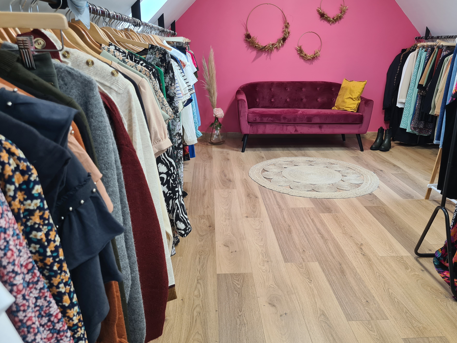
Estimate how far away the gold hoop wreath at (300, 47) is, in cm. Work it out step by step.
Edges: (308, 31), (308, 60)
True size ≈ 36.3 cm
Size in pixels = 60 - 31 = 29 px
Focal length ≈ 390 px
Depth = focal length × true size / size in pixels = 390 × 36.3 / 29 = 488.2 cm
